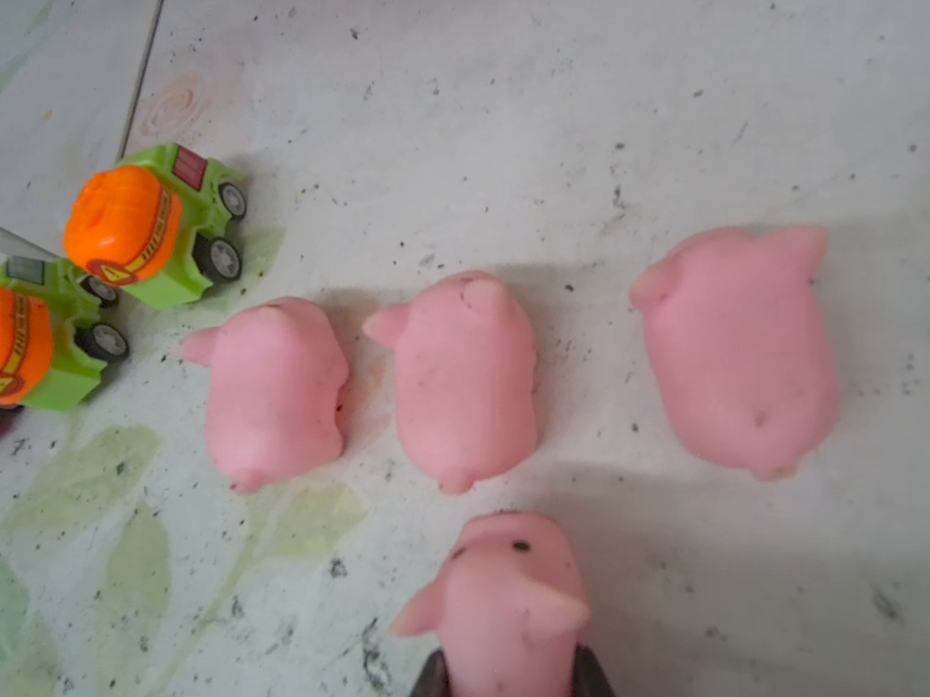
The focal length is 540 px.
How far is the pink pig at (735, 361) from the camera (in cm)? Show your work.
Physical size ≈ 4.0 cm
Opposite edges: (725, 229), (744, 469)
Apparent size = sqrt((744 - 725)^2 + (469 - 229)^2) = 241 px
Depth = focal length * physical size / apparent size = 540 * 4.0 / 241 = 9.0 cm
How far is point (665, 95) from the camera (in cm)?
14.2
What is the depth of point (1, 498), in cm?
17.8
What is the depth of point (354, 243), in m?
0.16
